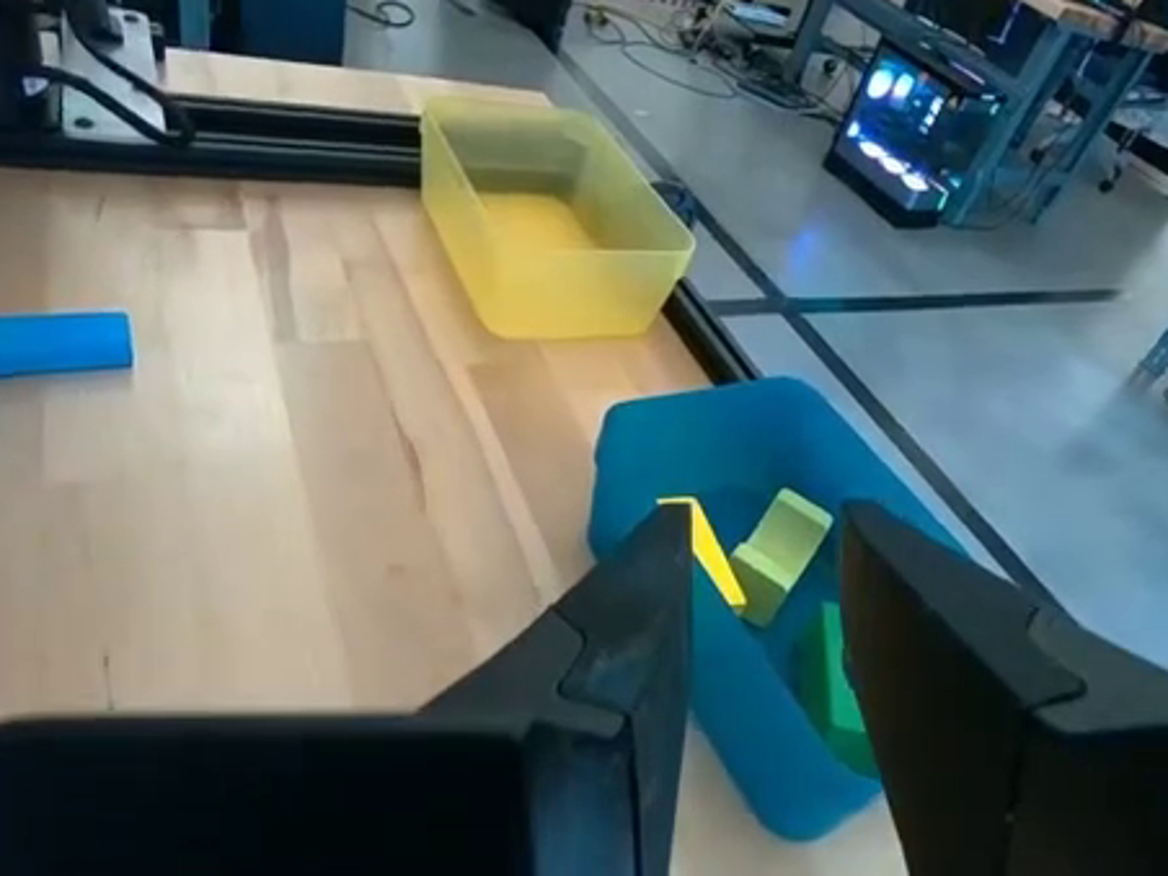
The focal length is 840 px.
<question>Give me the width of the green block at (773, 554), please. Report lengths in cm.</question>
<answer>2.8</answer>
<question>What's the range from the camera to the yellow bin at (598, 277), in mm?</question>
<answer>476</answer>
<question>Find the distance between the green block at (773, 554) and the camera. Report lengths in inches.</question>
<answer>15.0</answer>
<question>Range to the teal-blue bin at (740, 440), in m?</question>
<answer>0.424</answer>
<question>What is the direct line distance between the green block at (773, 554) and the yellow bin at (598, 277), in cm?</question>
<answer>19.1</answer>
